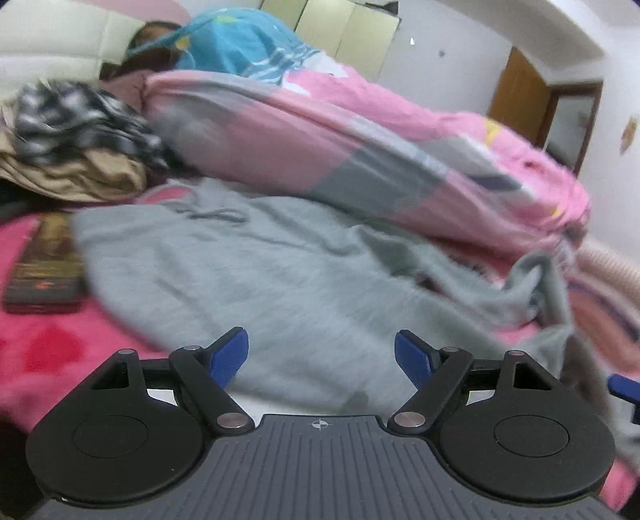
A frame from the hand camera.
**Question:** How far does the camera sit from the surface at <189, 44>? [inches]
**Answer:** 19.4 in

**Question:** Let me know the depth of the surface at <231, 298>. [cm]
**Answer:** 22.6 cm

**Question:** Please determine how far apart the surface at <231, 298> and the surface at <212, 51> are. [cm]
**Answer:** 56.8 cm

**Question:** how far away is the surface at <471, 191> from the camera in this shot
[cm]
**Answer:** 49.9 cm

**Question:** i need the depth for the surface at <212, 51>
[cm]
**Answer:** 48.5 cm

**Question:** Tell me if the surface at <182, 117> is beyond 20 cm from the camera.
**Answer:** yes

